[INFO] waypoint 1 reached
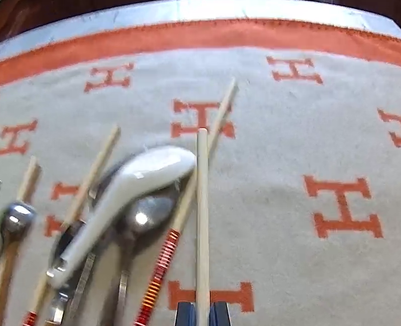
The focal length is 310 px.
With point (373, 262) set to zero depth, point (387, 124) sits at seven centimetres.
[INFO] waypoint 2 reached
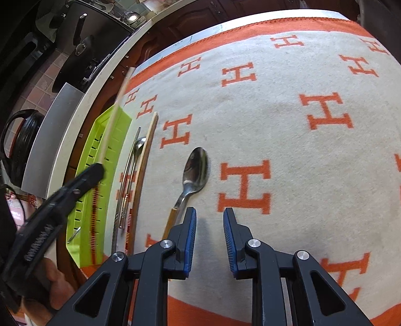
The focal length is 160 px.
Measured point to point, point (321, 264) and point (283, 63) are twenty-two centimetres apart.
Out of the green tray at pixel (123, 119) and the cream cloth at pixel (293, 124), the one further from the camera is the green tray.
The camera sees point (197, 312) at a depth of ten centimetres.
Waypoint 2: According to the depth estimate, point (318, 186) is ten centimetres from the camera.
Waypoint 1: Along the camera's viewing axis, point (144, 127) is twenty-four centimetres out.
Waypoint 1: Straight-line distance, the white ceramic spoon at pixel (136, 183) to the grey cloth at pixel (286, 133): twelve centimetres.
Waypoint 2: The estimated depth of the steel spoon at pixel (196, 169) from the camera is sixteen centimetres.
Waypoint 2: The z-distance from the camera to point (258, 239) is eleven centimetres.
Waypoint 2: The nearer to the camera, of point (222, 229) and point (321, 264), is point (321, 264).
